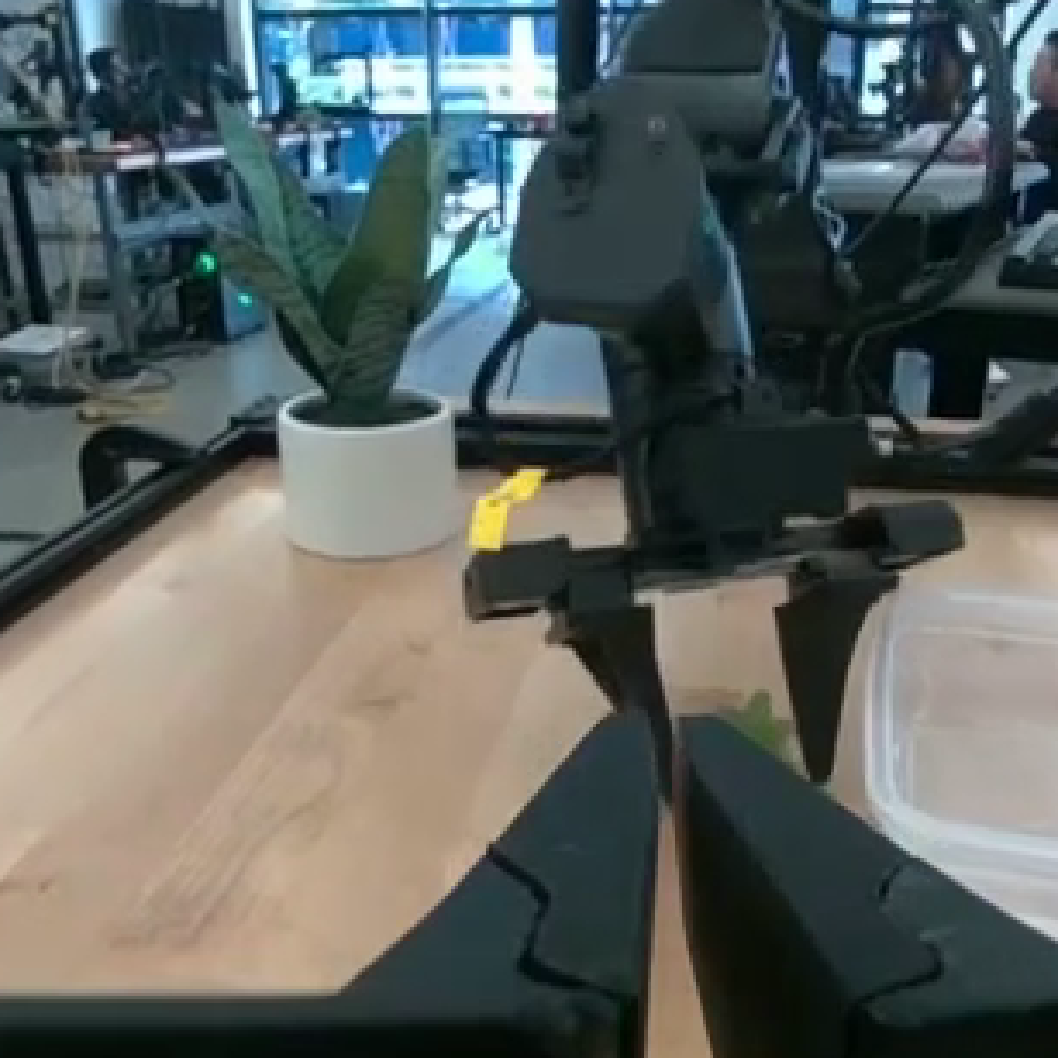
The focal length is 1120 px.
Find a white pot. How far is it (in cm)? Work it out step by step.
Pixel: (373, 501)
Edge pixels: (285, 477), (454, 471)
Size in the image = √((454 − 285)² + (477 − 471)²) = 169 px
Physical size ≈ 9.0 cm
Depth = focal length × physical size / size in the image = 1120 × 9.0 / 169 = 59.6 cm
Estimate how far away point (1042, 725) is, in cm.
44.2
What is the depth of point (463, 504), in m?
0.674
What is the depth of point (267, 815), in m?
0.391
